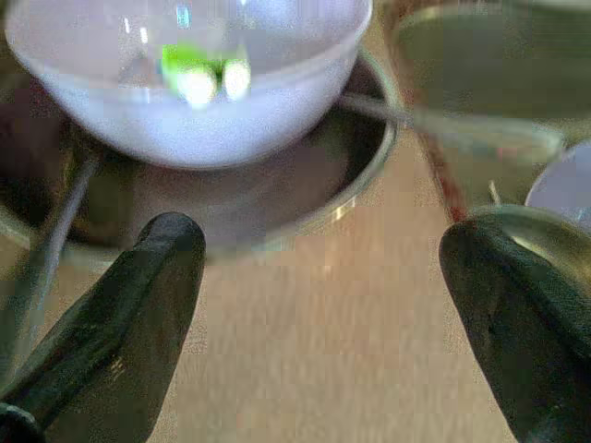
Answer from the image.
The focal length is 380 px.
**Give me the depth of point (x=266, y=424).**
5 in

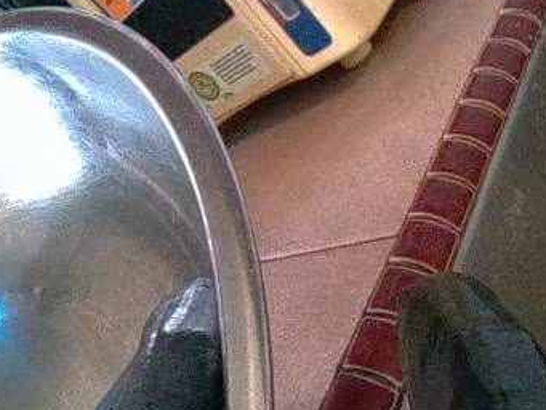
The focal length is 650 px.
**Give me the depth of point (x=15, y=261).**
7 in

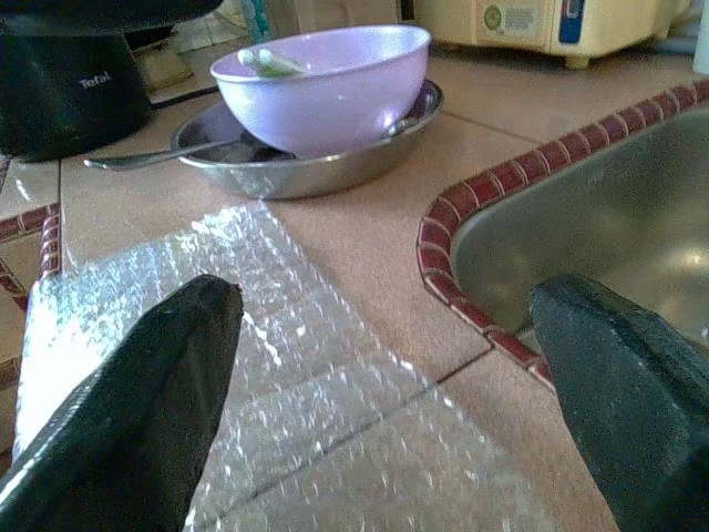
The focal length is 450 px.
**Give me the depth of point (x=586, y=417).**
3 in

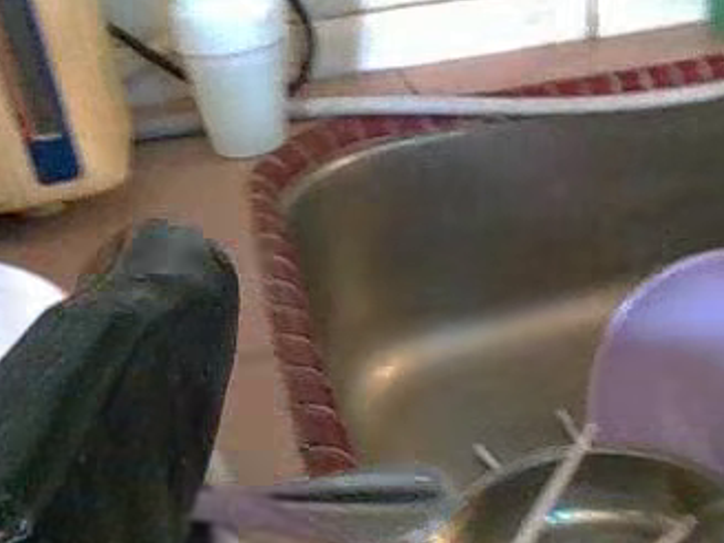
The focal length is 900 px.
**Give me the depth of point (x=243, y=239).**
15 in

